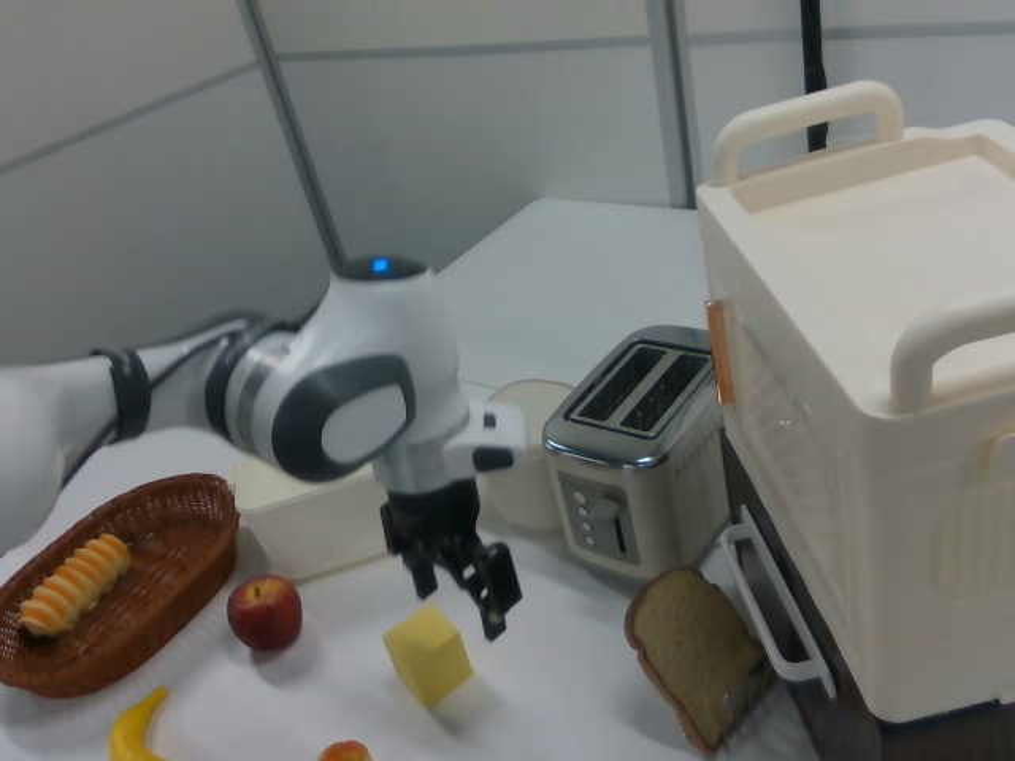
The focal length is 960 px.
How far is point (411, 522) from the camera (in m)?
0.78
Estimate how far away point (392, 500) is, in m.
0.79
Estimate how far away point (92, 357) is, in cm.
66.5
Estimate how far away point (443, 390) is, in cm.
73.1
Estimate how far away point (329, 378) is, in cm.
65.2
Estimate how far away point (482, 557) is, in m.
0.78
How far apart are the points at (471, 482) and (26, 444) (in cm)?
36.2
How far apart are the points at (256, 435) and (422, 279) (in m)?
0.16
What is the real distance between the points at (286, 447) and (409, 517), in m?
0.16
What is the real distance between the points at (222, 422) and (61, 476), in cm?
15.1
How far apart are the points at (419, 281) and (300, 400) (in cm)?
12.4
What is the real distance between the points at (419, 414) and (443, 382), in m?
0.03
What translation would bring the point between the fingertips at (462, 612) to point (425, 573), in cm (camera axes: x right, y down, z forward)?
-3.5, -3.3, 1.6
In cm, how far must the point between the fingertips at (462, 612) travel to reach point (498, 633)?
5.7
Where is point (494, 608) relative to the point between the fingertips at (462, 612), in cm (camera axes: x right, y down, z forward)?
3.0, -2.2, -7.5
